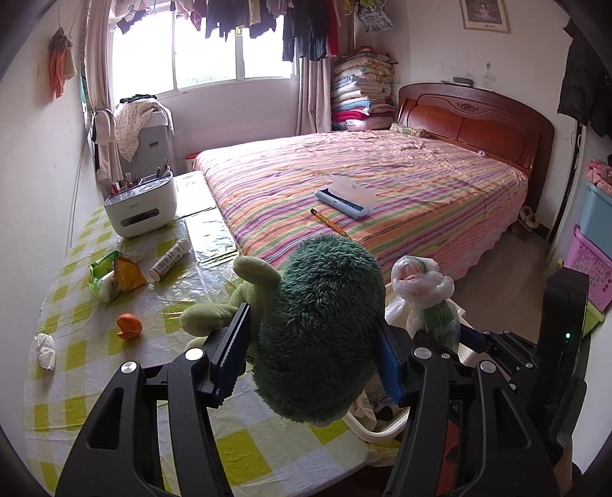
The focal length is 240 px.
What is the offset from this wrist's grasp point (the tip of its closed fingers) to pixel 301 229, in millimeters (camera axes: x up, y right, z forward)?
(79, -11, 355)

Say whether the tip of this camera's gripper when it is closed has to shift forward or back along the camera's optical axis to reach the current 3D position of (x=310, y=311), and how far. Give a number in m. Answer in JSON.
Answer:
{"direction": "back", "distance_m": 0.036}

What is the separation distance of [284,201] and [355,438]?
539mm

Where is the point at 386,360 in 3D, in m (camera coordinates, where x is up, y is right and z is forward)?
(-0.044, 0.031, 0.083)

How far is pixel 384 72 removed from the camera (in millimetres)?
2035

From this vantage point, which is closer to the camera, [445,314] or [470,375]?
[470,375]

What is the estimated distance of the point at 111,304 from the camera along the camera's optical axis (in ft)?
1.038

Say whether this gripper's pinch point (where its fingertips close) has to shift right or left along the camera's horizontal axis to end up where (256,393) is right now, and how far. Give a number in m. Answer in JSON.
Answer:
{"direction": "left", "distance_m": 0.054}

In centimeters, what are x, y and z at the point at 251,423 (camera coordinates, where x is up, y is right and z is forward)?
(-17.6, -5.7, 18.8)

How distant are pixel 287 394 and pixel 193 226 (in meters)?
0.540

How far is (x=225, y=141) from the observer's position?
242.9cm

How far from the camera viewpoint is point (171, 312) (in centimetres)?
31.2

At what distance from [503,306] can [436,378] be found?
119.0cm

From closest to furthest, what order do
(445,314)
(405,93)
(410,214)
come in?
(445,314)
(410,214)
(405,93)

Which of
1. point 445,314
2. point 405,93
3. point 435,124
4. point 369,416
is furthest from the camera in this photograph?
point 405,93

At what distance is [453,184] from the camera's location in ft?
2.490

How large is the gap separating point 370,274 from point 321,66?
3056 mm

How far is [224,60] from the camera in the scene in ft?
6.303

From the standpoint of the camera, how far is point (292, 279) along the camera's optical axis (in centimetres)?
10.6

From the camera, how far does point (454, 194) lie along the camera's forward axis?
2.217ft

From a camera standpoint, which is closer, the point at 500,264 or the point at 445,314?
the point at 445,314

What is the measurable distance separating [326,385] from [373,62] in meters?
2.922

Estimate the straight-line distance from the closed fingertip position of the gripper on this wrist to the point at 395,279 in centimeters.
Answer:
10.8

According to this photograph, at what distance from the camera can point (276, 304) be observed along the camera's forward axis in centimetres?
10.1

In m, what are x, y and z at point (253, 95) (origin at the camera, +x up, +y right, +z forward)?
(1.843, -0.640, 2.292)

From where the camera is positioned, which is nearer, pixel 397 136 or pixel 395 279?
pixel 395 279

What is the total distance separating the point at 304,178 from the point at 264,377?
71.7cm
